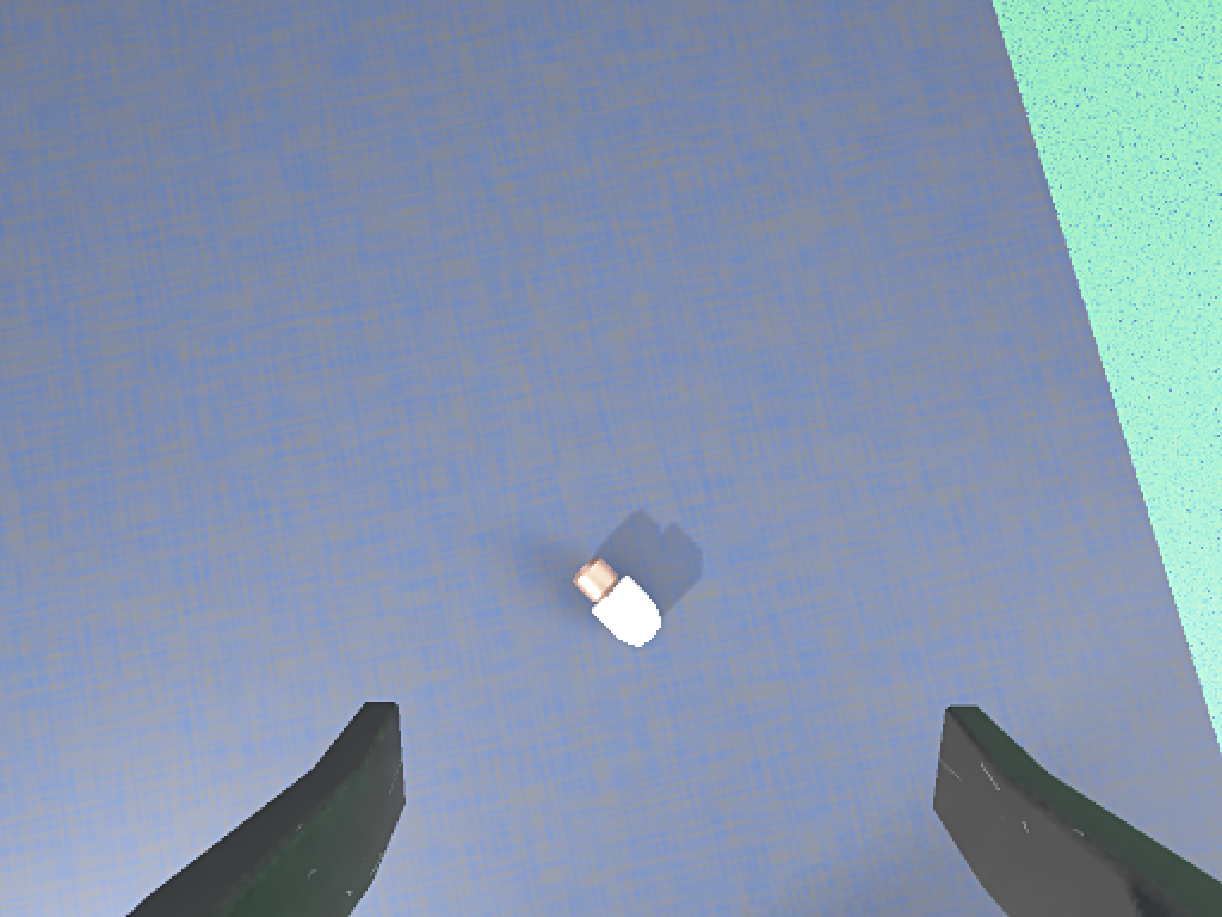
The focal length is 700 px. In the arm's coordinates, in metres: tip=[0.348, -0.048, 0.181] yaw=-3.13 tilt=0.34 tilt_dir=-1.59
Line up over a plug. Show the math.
Plug: pixel (619, 602)
Going straight down, the gripper lands at: (635, 633)
Gap right in the image ≈ -0.006 m
Gap up in the image ≈ 0.012 m
Image right, in the arm's axes = (cos(yaw), sin(yaw)) = (cos(-3.13), sin(-3.13)) = (-1.000, -0.012)
Image up, in the arm's axes = (-sin(yaw), cos(yaw)) = (0.012, -1.000)
Move = gap right * image right + gap up * image up = -0.006 * (-1.000, -0.012) + 0.012 * (0.012, -1.000) = (0.006, -0.012) m
Goal = tip + move = (0.348, -0.048) + (0.006, -0.012) = (0.354, -0.060) m
Length of the move = sqrt(0.006^2 + (-0.012)^2) = 0.013 m
Lined up already (within 0.02 m)? 0.013 < 0.02, so yes
